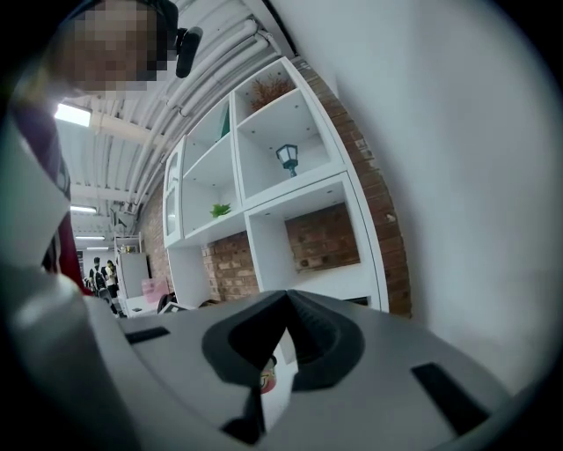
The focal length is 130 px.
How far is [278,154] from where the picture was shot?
1.412ft

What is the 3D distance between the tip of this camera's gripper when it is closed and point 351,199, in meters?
0.228

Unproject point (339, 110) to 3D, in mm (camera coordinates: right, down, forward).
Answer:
(295, -621, 571)

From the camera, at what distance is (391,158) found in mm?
365

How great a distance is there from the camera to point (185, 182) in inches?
23.58

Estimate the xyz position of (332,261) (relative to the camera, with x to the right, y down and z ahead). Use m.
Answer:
(0.209, 0.166, 0.564)

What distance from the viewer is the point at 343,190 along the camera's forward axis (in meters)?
0.304

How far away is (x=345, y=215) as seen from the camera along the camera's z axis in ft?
1.797

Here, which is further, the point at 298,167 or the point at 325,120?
the point at 298,167

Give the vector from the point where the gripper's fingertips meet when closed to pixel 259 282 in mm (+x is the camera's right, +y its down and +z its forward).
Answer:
(-61, 104, 232)

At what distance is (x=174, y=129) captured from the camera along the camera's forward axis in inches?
39.59

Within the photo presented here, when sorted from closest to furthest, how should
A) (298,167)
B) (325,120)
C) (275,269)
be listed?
(325,120), (275,269), (298,167)

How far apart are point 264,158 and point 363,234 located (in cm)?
49.1

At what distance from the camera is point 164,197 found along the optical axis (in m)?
0.679

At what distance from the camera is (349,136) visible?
54.9 centimetres

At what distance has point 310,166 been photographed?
539mm

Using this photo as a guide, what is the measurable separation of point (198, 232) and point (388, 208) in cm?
79.2

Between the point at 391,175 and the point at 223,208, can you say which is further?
the point at 223,208

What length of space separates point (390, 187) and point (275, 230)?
1.626ft

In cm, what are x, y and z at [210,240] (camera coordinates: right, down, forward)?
(-46.0, 10.0, 75.7)

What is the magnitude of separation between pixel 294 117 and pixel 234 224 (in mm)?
469

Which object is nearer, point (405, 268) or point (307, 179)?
point (307, 179)

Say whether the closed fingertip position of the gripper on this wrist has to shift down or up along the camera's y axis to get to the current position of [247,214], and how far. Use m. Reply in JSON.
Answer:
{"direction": "up", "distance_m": 0.079}

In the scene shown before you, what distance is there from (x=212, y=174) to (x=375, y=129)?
0.784m

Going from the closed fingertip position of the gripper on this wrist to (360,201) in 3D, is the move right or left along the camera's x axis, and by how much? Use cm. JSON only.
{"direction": "right", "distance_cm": 15.6}

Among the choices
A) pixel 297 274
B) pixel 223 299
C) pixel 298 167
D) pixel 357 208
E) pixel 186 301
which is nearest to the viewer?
pixel 357 208

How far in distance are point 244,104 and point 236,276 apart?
0.984 meters
